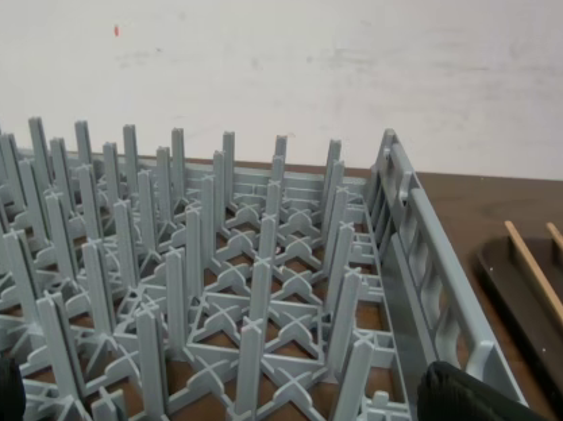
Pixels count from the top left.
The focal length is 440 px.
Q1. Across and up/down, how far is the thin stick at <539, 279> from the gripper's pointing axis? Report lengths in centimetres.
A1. right: 26.9cm and down: 13.1cm

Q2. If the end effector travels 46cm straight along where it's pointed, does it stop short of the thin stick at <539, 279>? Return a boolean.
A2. false

